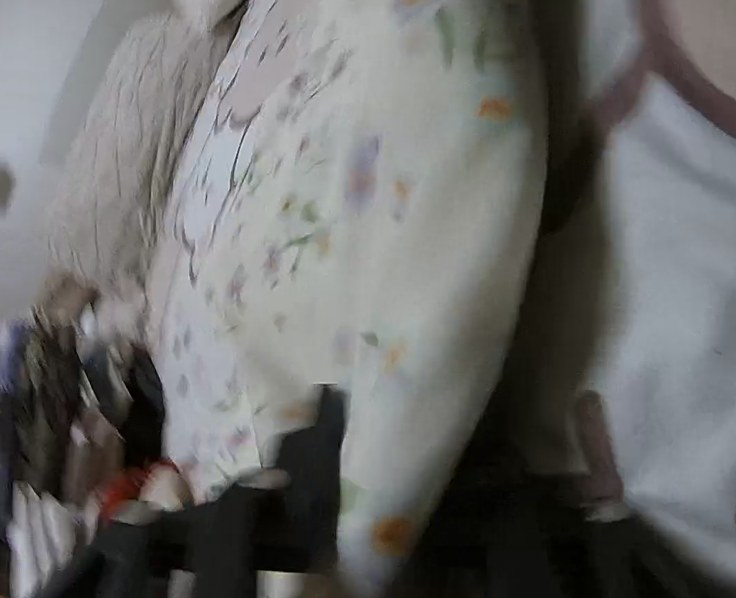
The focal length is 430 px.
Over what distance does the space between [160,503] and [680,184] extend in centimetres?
32.7

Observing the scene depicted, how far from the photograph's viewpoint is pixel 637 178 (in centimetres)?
7.3

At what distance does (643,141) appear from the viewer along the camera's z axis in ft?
0.23

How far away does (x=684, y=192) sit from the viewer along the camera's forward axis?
0.06m

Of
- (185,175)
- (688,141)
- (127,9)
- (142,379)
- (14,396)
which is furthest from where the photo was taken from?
(127,9)

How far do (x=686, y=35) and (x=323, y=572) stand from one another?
138mm

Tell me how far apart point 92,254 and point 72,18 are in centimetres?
83.8

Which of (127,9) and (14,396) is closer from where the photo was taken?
(14,396)

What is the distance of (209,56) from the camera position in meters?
0.73

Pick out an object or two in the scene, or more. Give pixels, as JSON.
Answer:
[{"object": "cream floral garment", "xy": [371, 203]}]

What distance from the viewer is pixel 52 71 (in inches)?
34.85

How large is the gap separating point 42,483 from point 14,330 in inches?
8.28

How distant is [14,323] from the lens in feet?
1.40

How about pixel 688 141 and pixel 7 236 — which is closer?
pixel 688 141

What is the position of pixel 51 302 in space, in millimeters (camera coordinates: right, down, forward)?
(-783, 14, 836)

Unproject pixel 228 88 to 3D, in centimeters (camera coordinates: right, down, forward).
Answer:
(-19.9, -30.0, 52.9)

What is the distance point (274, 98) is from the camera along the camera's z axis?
31.9 cm

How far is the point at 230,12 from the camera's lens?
70.8 centimetres
